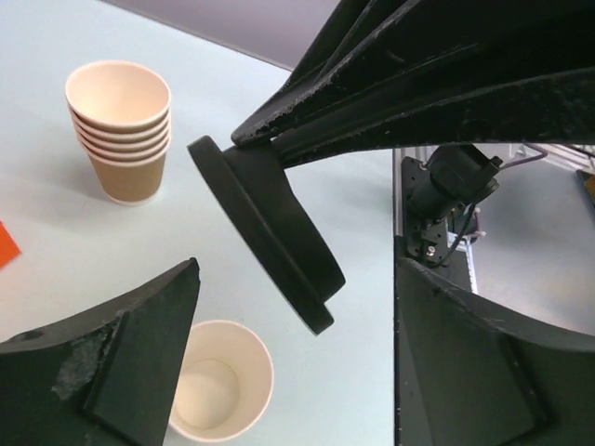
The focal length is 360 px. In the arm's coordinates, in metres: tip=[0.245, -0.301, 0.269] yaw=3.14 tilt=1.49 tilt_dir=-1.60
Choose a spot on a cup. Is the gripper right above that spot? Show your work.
Cup: pixel (224, 390)
Spot straight below the gripper: (224, 387)
Gap right in the image ~ 0.001 m
Gap up in the image ~ -0.003 m
Image right, in the arm's axes = (cos(yaw), sin(yaw)) = (cos(3.14), sin(3.14)) = (-1.000, 0.002)
Image up, in the arm's axes = (-sin(yaw), cos(yaw)) = (-0.002, -1.000)
Move = gap right * image right + gap up * image up = 0.001 * (-1.000, 0.002) + (-0.003) * (-0.002, -1.000) = (-0.001, 0.003) m
Goal = tip + move = (0.245, -0.301) + (-0.001, 0.003) = (0.244, -0.298) m
Distance to move = sqrt((-0.001)**2 + 0.003**2) = 0.003 m
Lined up (within 0.02 m)? 0.003 < 0.02, so yes
